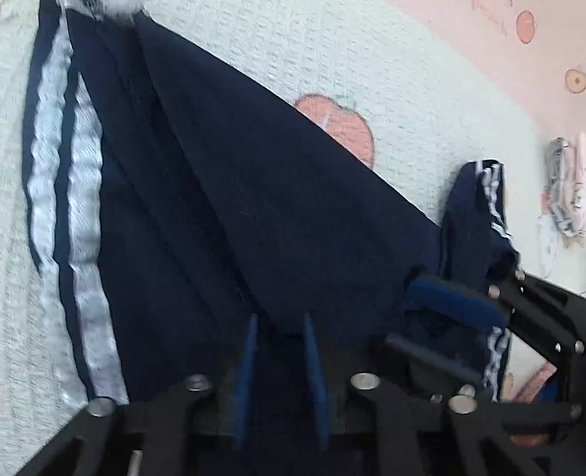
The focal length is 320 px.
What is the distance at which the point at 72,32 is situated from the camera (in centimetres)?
9.6

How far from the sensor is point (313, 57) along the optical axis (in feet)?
0.530

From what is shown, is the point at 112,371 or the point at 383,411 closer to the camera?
the point at 383,411

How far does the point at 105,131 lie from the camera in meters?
0.106

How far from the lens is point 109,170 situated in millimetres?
108

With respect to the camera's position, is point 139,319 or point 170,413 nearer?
point 170,413

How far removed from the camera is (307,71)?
158 millimetres

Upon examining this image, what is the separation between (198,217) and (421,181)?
14.2 cm

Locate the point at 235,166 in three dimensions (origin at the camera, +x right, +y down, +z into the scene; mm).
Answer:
(-24, -30, 132)

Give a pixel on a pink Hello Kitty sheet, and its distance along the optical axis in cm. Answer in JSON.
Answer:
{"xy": [519, 22], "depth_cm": 31.8}

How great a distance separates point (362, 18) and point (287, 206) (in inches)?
6.13

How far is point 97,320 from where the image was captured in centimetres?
10.3

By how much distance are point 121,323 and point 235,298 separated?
4.8 centimetres

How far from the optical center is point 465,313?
0.163m

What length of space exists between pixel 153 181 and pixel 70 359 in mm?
79

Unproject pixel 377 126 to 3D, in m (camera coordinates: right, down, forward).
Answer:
(0.050, -0.066, 0.179)

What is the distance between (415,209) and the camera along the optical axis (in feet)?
0.597

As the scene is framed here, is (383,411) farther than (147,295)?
No
